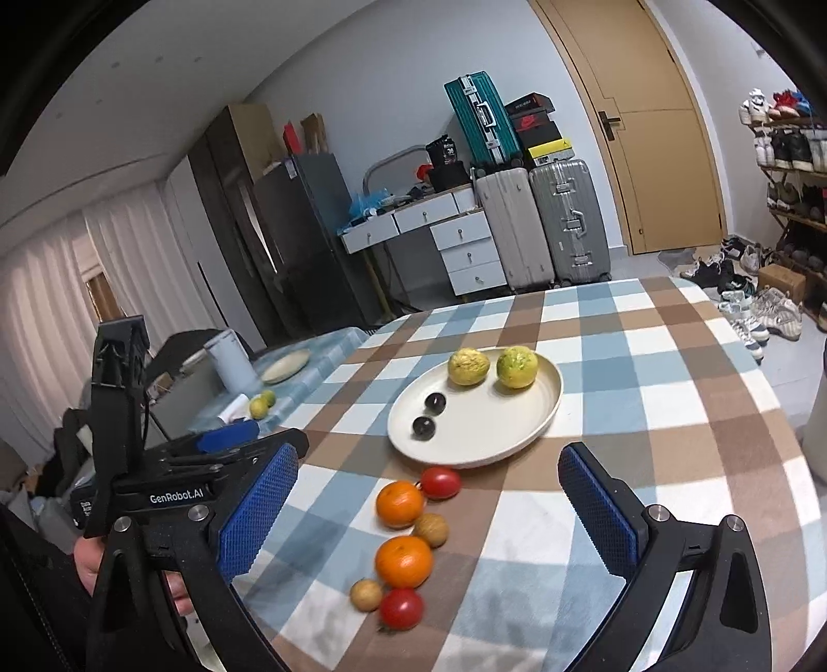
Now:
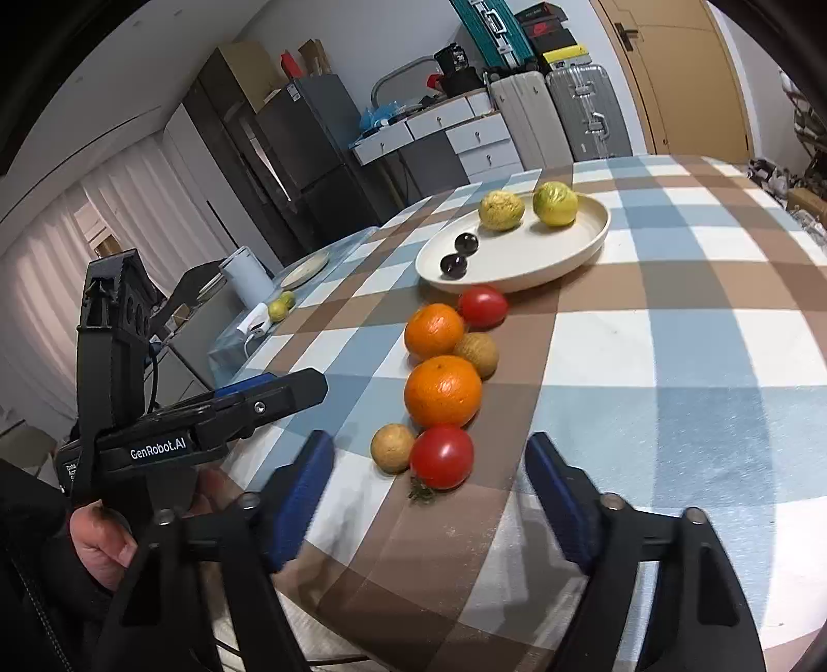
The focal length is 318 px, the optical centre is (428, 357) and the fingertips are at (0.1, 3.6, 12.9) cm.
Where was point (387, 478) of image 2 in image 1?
[361, 614]
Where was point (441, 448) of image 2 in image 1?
[400, 605]
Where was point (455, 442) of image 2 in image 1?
[410, 602]
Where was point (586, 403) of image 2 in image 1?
[511, 574]
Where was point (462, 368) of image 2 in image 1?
[418, 550]
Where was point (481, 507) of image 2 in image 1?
[429, 640]
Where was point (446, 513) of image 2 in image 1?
[403, 641]
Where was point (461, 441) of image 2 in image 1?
[414, 601]
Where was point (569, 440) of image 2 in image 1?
[495, 601]
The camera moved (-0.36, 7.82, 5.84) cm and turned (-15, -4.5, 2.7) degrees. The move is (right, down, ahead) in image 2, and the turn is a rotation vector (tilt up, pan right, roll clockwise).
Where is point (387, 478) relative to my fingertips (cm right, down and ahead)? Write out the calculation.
Same point in image 1: (361, 614)
Lens distortion: too large to triangulate
Depth by eye ~ 17.8 cm
Right of the camera ~ -2.4 cm
Down from the camera ~ 7.2 cm
From the fingertips = (right, down, depth) - fingertips = (-2.4, 7.2, 17.8) - (0.1, 3.6, 12.9) = (-2.5, 3.6, 4.9) cm
Would closing now pinch that exact spot? no
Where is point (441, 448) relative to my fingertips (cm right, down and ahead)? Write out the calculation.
Same point in image 1: (400, 605)
Lens distortion: too large to triangulate
Depth by eye ~ 14.2 cm
Right of the camera = (x - centre x) * depth / focal length = (441 - 428) * 14.2 / 318 = 0.6 cm
Down from the camera = (y - centre y) * depth / focal length = (448 - 357) * 14.2 / 318 = 4.1 cm
From the fingertips = (right, down, depth) - fingertips = (0.6, 4.1, 14.2) - (0.1, 3.6, 12.9) = (0.5, 0.5, 1.3) cm
Would closing now pinch that exact spot? maybe
